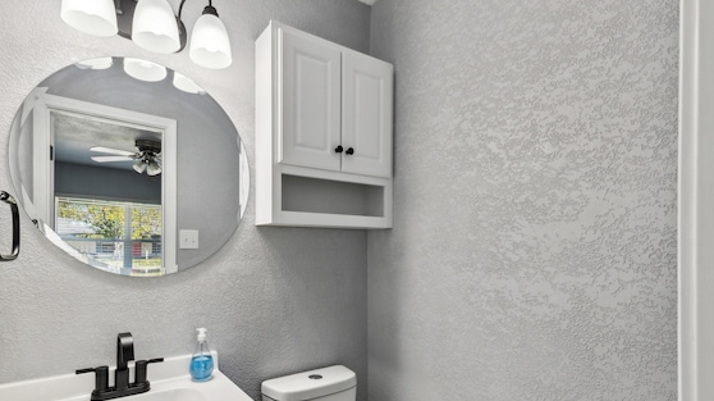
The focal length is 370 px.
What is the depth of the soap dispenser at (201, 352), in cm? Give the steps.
Edge pixels: (202, 327), (202, 382)
Actual size ≈ 18.9 cm
Size in pixels = 382 - 327 = 55 px
Distance = focal length · actual size / size in pixels = 370 · 18.9 / 55 = 127.1 cm
